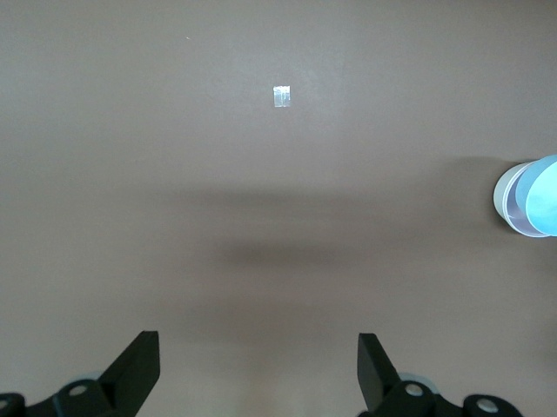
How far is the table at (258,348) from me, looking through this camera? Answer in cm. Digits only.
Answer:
62.3
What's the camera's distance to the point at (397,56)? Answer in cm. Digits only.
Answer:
49.7
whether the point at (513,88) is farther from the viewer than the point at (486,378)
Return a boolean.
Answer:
false
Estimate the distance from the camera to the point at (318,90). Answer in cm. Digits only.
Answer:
51.1
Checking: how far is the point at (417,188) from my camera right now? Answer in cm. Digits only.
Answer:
54.6
